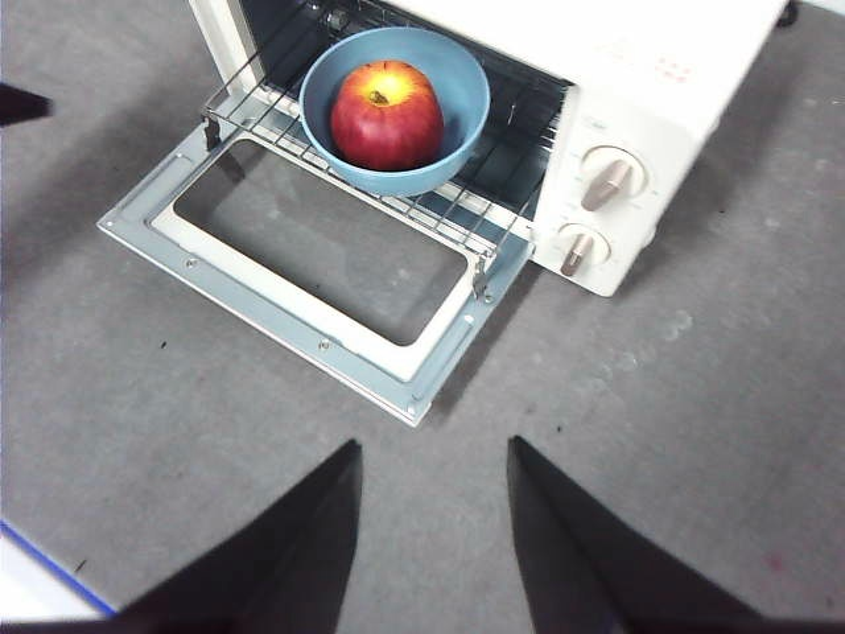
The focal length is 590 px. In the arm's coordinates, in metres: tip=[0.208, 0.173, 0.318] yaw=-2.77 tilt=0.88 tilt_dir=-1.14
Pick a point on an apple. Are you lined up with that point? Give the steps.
Apple: pixel (386, 111)
Going straight down, the gripper lands at: (461, 587)
Offset right in the picture ~ -0.039 m
Offset up in the picture ~ 0.249 m
Picture right, in the arm's axes = (cos(yaw), sin(yaw)) = (cos(-2.77), sin(-2.77)) = (-0.932, -0.363)
Picture up, in the arm's axes = (-sin(yaw), cos(yaw)) = (0.363, -0.932)
Move = offset right * picture right + offset up * picture up = -0.039 * (-0.932, -0.363) + 0.249 * (0.363, -0.932) = (0.127, -0.218) m
Goal = tip + move = (0.208, 0.173) + (0.127, -0.218) = (0.335, -0.045) m
Distance to move = sqrt(0.127**2 + (-0.218)**2) = 0.252 m
Lined up (within 0.02 m)? 0.252 >= 0.02, so no
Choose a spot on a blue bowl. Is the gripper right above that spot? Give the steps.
Blue bowl: pixel (453, 71)
Going straight down, the gripper lands at: (461, 587)
Offset right in the picture ~ 0.001 m
Offset up in the picture ~ 0.299 m
Picture right, in the arm's axes = (cos(yaw), sin(yaw)) = (cos(-2.77), sin(-2.77)) = (-0.932, -0.363)
Picture up, in the arm's axes = (-sin(yaw), cos(yaw)) = (0.363, -0.932)
Move = offset right * picture right + offset up * picture up = 0.001 * (-0.932, -0.363) + 0.299 * (0.363, -0.932) = (0.108, -0.279) m
Goal = tip + move = (0.208, 0.173) + (0.108, -0.279) = (0.316, -0.106) m
Distance to move = sqrt(0.108**2 + (-0.279)**2) = 0.299 m
Lined up (within 0.02 m)? 0.299 >= 0.02, so no
